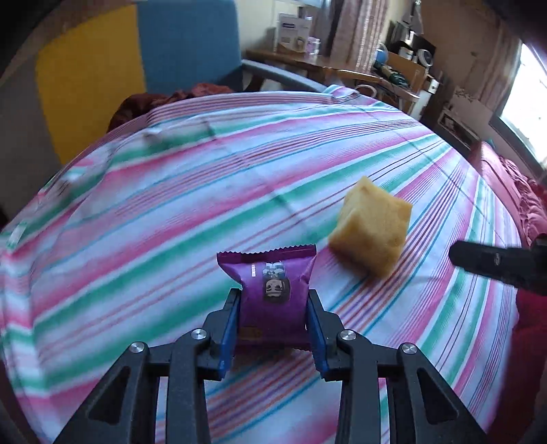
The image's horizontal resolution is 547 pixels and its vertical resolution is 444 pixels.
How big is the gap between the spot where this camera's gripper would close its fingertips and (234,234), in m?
0.056

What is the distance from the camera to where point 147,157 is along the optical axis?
18.8 cm

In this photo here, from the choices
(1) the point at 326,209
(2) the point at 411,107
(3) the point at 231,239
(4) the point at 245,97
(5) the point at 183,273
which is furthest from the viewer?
(2) the point at 411,107

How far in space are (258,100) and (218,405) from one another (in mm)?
382

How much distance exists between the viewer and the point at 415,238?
0.592 feet

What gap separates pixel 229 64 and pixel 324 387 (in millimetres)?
894

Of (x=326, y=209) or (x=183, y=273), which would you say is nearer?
(x=183, y=273)

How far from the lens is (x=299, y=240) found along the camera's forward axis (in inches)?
6.45

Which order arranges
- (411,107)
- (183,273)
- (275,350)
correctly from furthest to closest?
(411,107) > (183,273) > (275,350)

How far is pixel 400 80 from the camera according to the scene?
1.006m

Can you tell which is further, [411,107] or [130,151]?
[411,107]

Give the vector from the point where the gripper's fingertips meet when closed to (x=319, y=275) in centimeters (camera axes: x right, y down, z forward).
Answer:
(3.5, -0.8, 1.8)

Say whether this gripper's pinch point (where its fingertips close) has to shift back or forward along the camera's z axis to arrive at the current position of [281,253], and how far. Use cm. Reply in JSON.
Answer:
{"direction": "back", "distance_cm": 2.5}

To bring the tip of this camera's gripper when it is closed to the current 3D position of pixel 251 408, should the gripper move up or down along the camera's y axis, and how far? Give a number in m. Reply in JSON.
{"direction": "down", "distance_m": 0.064}

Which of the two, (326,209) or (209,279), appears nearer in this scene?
(209,279)

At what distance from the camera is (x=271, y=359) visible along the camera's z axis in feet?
0.368

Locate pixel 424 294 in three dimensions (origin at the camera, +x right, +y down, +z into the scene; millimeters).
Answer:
(134, 50, 145)

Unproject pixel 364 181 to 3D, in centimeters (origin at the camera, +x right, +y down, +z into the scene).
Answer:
(7.9, -4.9, 16.2)

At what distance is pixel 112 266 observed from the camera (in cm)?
12.8

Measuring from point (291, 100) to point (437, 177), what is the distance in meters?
0.293

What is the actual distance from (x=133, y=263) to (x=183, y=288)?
1.87 inches

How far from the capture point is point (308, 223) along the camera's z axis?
0.574 feet

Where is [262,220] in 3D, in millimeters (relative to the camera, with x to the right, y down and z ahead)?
(-8, -15, 170)

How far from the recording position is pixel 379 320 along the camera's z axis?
13.1cm

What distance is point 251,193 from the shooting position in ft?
0.609

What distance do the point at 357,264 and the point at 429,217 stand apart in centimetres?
14.0

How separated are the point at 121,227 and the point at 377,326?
0.219m
